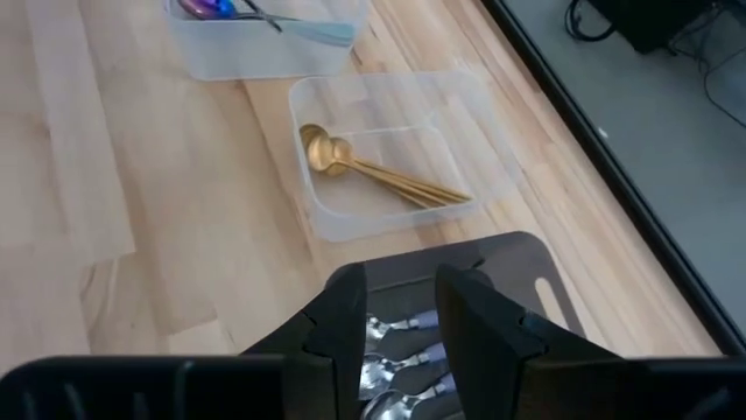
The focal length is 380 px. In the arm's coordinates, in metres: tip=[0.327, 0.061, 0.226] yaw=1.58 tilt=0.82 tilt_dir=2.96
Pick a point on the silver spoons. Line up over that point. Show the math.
Silver spoons: pixel (375, 373)
Where the gripper would land: (325, 353)
Error right in the image: about 0.041 m
Error up in the image: about -0.016 m
Image right, in the arm's axes = (cos(yaw), sin(yaw)) = (cos(1.58), sin(1.58)) = (-0.009, 1.000)
Image up, in the arm's axes = (-sin(yaw), cos(yaw)) = (-1.000, -0.009)
Move = error right * image right + error up * image up = 0.041 * (-0.009, 1.000) + (-0.016) * (-1.000, -0.009) = (0.016, 0.041) m
Target = tip + move = (0.327, 0.061) + (0.016, 0.041) = (0.343, 0.102) m
Length of the move = sqrt(0.016^2 + 0.041^2) = 0.044 m
Already lined up (within 0.02 m)? 0.044 >= 0.02, so no
